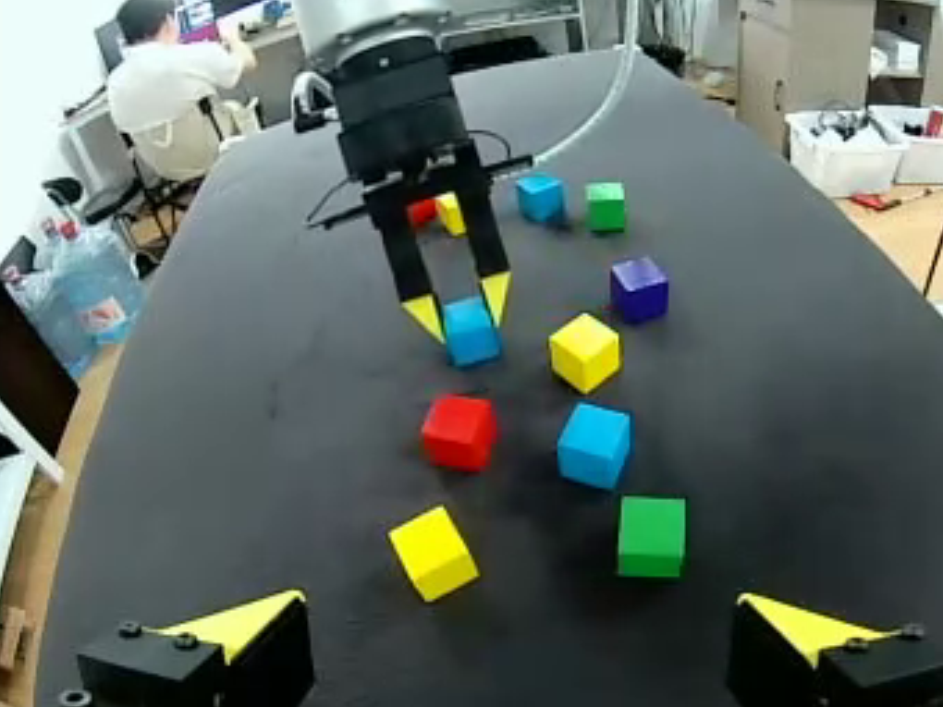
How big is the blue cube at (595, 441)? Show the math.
Actual span ≈ 3.9 cm
Edges: (582, 480), (606, 409)
Span in pixels = √((606 − 582)² + (480 − 409)²) = 75 px
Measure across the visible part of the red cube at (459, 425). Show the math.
Actual span ≈ 3.9 cm
Edges: (459, 397), (459, 467)
Span in pixels = 467 − 397 = 70 px
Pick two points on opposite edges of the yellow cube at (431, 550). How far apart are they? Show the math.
Actual span ≈ 3.8 cm
Edges: (416, 520), (451, 589)
Span in pixels = √((451 − 416)² + (589 − 520)²) = 77 px
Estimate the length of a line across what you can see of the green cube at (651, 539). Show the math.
Actual span ≈ 3.7 cm
Edges: (651, 500), (651, 578)
Span in pixels = 578 − 500 = 78 px
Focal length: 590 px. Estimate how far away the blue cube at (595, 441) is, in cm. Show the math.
Depth = focal length × actual span / span in pixels = 590 × 3.9 / 75 = 30.7 cm
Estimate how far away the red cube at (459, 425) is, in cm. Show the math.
Depth = focal length × actual span / span in pixels = 590 × 3.9 / 70 = 32.9 cm
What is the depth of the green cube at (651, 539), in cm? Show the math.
Depth = focal length × actual span / span in pixels = 590 × 3.7 / 78 = 28.0 cm
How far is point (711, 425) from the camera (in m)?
0.328
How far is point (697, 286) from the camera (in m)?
0.412
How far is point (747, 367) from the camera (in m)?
0.353
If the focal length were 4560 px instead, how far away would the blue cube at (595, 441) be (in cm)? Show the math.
Depth = focal length × actual span / span in pixels = 4560 × 3.9 / 75 = 237.1 cm
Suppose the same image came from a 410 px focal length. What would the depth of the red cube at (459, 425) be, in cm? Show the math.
Depth = focal length × actual span / span in pixels = 410 × 3.9 / 70 = 22.8 cm
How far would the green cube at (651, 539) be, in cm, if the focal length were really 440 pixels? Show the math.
Depth = focal length × actual span / span in pixels = 440 × 3.7 / 78 = 20.9 cm
